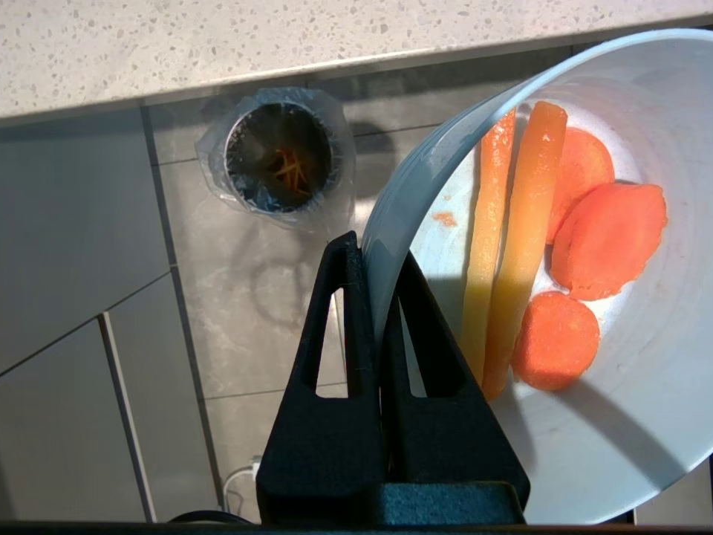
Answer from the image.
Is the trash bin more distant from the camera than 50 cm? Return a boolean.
True
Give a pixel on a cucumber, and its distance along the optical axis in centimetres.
I don't see any cucumber in this image.
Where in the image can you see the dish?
666,296
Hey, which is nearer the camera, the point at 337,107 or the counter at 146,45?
The counter at 146,45
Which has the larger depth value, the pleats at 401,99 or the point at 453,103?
I can't see the pleats here.
